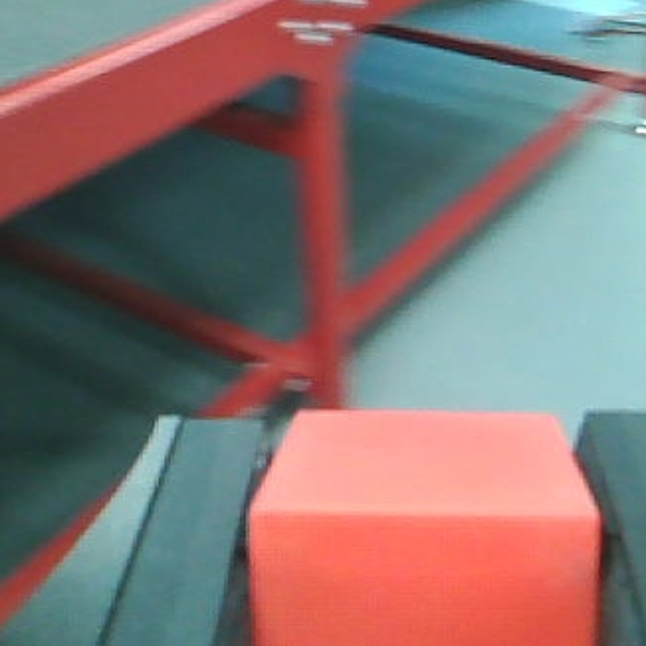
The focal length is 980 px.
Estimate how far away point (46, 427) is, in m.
1.651
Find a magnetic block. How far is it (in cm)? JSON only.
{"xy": [423, 543], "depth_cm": 9.7}
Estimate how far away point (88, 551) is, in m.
0.098
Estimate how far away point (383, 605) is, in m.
0.099
